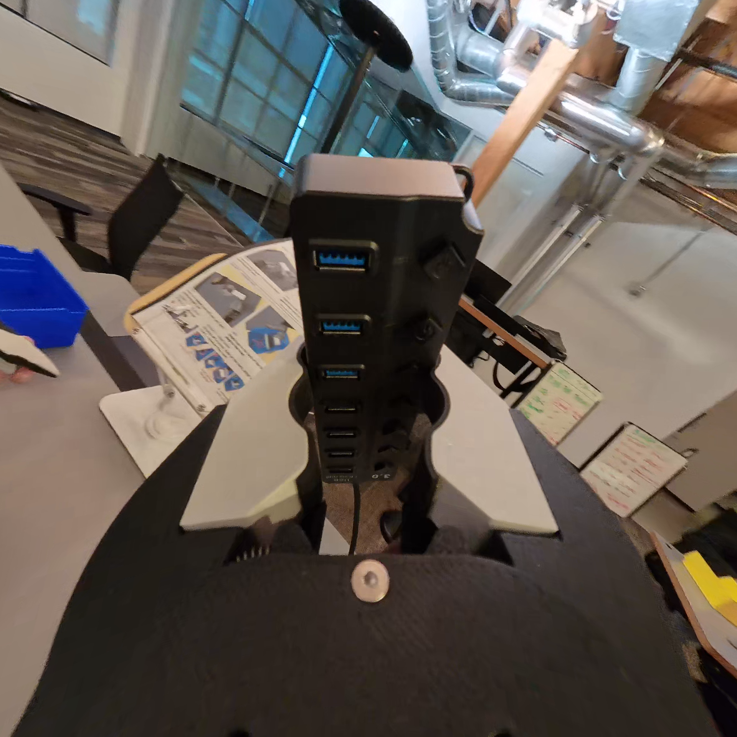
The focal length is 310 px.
How far is the surface at (63,142) from me, looking through this camera in meters? Digits only. -> 3.3
The surface at (732,89) is how far from the surface at (283,299) in meters? Digits only. -> 4.1
Need the farther of the surface at (732,89) and the surface at (49,82) from the camera. -> surface at (49,82)
Estimate depth: the surface at (228,178). (Unit: meters) Digits only. -> 5.0
How far away does the surface at (35,388) sit from the point where this was shot in meters? Digits only. -> 0.5
the depth at the surface at (146,278) in meters? Digits only. -> 2.3
So how far is the surface at (49,82) from the surface at (146,278) in meters? Digits only. -> 3.5
